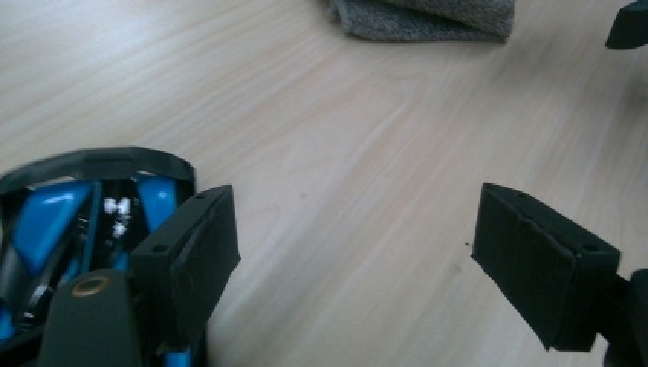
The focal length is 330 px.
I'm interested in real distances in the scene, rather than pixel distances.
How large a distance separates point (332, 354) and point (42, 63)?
0.221 m

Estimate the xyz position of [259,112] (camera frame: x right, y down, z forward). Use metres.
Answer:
(-0.039, -0.042, 0.196)

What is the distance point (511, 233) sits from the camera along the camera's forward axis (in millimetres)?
73

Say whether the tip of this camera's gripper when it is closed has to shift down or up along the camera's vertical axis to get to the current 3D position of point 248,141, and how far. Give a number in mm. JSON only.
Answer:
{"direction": "up", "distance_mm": 31}

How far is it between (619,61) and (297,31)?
28.1 cm

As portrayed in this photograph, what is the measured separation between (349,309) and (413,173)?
0.086 metres

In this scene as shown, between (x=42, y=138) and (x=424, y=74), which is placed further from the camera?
(x=424, y=74)

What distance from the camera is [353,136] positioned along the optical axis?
7.82 inches

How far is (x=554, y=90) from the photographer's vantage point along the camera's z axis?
9.96 inches

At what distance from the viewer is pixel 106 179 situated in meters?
0.130

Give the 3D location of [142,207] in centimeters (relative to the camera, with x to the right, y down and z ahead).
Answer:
(-7.1, 0.9, 12.9)

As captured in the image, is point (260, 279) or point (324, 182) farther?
point (324, 182)

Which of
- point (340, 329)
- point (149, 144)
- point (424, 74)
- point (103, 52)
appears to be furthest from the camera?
point (424, 74)

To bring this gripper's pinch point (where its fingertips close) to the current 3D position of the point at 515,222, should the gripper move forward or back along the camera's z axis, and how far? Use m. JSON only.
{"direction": "back", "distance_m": 0.042}

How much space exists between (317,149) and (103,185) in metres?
0.105

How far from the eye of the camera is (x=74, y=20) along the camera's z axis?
0.675ft

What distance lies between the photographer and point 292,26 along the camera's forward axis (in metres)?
0.237

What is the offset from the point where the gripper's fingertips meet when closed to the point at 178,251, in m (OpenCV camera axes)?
(-0.040, 0.006, -0.046)

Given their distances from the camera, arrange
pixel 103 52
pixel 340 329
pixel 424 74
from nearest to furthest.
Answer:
pixel 340 329
pixel 103 52
pixel 424 74

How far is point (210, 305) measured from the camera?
7.6 centimetres

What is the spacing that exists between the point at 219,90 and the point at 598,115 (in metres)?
0.275

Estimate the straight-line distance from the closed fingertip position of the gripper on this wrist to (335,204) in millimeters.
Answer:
62

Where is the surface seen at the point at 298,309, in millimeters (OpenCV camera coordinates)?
(-11, 56, 148)

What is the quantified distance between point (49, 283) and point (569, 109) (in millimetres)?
321

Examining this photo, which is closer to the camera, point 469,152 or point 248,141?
point 248,141

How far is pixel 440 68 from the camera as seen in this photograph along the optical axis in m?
0.242

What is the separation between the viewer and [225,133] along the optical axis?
185mm
